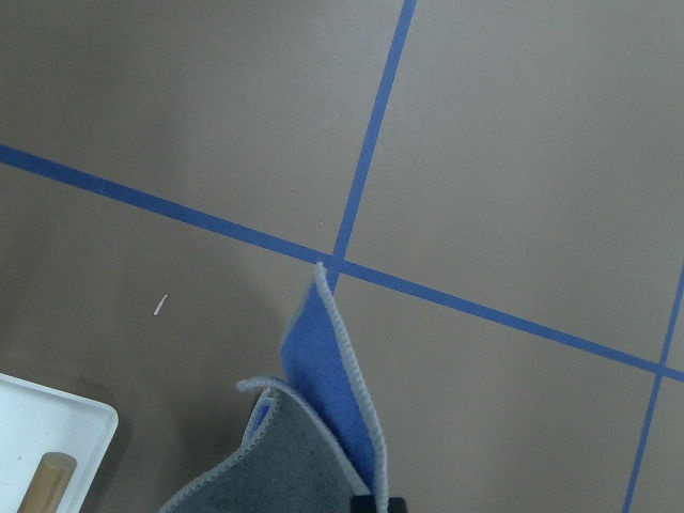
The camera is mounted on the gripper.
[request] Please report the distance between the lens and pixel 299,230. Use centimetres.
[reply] around 36.6 cm
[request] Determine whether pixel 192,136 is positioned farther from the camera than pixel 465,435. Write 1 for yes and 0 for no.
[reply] 0
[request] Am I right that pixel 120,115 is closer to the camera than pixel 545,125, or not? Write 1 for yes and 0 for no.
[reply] 1
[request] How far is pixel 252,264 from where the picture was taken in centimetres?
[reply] around 35.3 cm
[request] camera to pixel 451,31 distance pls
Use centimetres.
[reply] around 40.8 cm
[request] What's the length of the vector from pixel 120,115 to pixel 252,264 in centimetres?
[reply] around 12.8 cm
